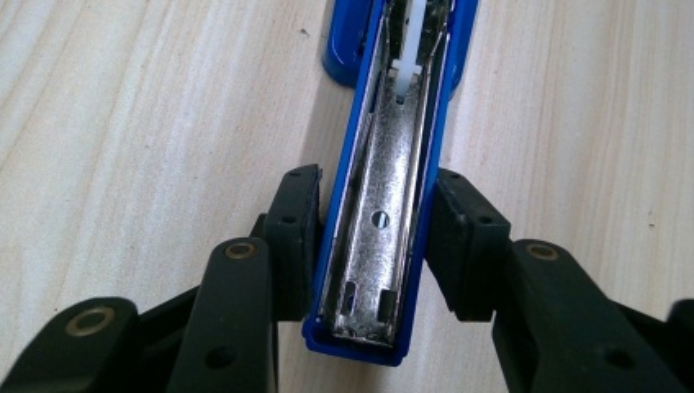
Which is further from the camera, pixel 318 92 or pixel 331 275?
pixel 318 92

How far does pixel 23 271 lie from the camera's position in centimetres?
10.5

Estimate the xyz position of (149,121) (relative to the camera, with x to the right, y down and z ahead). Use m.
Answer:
(-0.065, -0.025, 0.117)

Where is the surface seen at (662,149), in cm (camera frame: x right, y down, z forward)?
(12.5, -1.9, 14.0)

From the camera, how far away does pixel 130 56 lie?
12.0cm

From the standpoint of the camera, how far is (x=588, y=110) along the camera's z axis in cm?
13.9

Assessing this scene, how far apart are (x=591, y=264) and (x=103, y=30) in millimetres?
190

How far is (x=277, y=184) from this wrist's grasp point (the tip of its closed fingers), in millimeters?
34

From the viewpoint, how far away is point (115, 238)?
11.0cm

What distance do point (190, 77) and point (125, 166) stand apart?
0.037 m

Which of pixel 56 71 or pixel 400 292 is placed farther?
pixel 56 71

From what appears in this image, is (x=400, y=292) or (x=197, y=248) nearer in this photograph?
(x=400, y=292)

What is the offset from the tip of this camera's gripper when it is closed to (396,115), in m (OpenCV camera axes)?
(0.003, -0.022, -0.022)

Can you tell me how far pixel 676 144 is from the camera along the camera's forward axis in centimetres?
14.1

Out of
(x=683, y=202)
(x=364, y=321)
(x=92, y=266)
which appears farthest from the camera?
(x=683, y=202)

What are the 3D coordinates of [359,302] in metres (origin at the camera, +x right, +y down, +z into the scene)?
(0.003, 0.024, 0.082)

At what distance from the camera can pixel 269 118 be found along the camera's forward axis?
0.400 feet

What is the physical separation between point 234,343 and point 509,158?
0.116m

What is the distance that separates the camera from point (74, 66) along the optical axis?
0.117 m

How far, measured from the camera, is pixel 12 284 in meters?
0.104

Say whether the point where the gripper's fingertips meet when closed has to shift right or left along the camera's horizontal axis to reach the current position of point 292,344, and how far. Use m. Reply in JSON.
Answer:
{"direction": "left", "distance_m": 0.027}

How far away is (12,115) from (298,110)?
0.297 ft

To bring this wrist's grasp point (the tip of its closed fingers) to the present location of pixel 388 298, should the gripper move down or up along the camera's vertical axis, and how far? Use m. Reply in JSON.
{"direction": "down", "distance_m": 0.021}

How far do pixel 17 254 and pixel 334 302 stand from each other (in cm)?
9.9

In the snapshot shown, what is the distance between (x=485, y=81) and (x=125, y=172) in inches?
5.16

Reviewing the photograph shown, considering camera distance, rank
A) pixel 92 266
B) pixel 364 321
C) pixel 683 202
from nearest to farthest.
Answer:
pixel 364 321 → pixel 92 266 → pixel 683 202

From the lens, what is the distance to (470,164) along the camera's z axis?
5.05 inches
